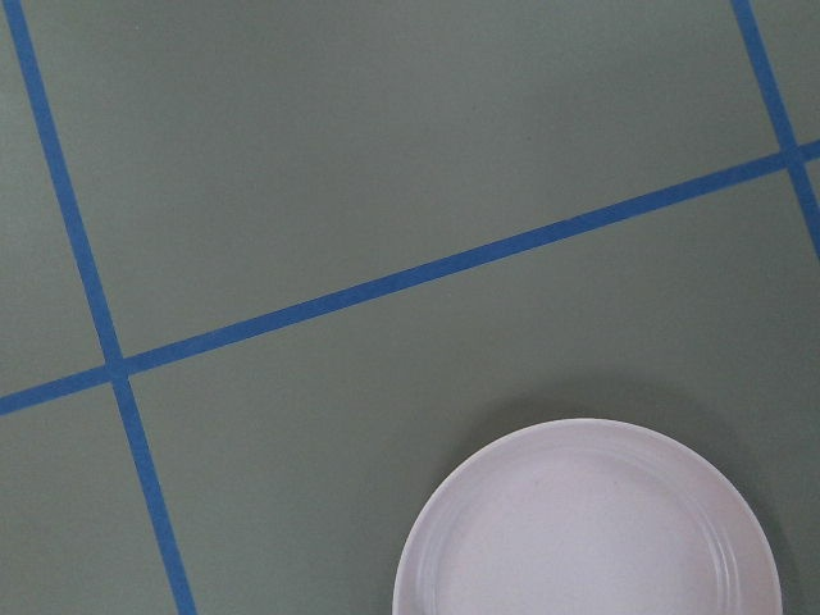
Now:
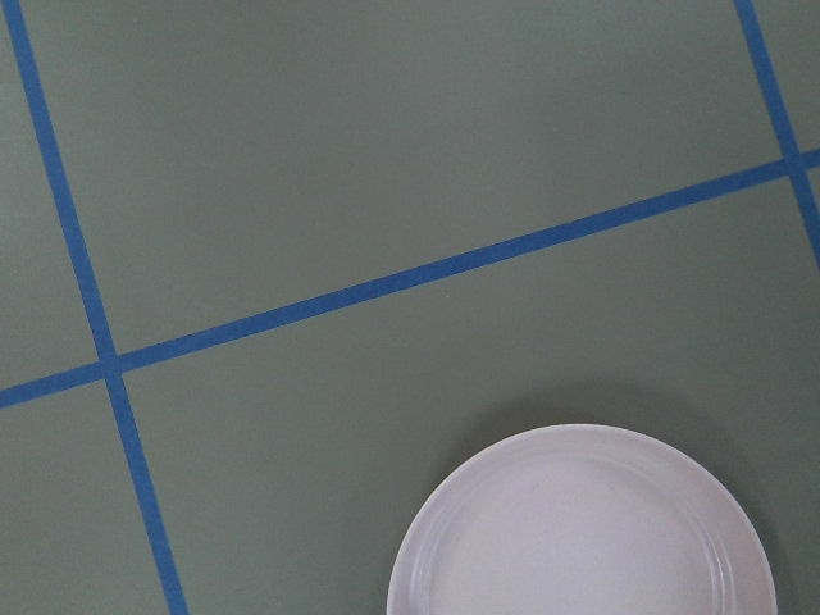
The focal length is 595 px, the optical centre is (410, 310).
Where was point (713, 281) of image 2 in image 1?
[712, 274]
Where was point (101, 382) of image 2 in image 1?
[108, 385]
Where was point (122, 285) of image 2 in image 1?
[127, 289]
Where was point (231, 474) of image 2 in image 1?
[237, 474]
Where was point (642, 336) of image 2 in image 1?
[642, 330]
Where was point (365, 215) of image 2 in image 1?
[366, 216]
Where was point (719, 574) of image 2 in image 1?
[723, 566]
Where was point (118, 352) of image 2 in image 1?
[124, 355]
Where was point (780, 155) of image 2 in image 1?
[778, 148]
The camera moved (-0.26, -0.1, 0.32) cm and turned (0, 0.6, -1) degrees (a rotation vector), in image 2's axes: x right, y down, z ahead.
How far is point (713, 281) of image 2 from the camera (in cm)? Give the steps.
Same point in image 1: (712, 274)
Lens distortion: small
Corrected for the turn = (712, 274) rotated by (0, -0.6, 1) degrees = (705, 279)
Parallax in x = 705 - 713 = -8 px, too small to triangulate
Depth ≈ 33.5 cm
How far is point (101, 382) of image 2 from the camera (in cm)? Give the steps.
Same point in image 1: (108, 385)
Lens distortion: small
Corrected for the turn = (108, 385) rotated by (0, -0.6, 1) degrees = (99, 380)
Parallax in x = 99 - 101 = -2 px, too small to triangulate
Depth ≈ 34.0 cm
